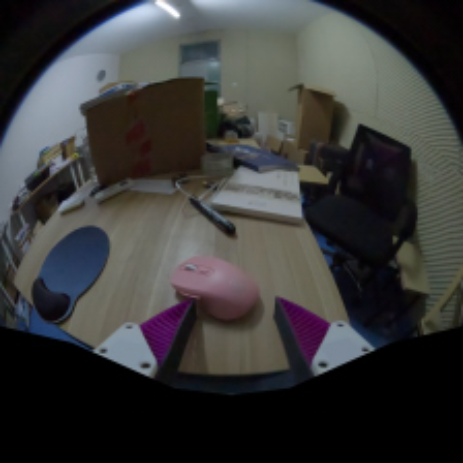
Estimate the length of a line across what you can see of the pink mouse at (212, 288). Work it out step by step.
Actual size: about 5.7 cm
Endpoints: (201, 305), (230, 264)
Size in the image = sqrt((230 - 201)^2 + (305 - 264)^2) = 50 px
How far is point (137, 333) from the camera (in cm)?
8.8
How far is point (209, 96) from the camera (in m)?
0.818
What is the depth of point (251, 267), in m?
0.248
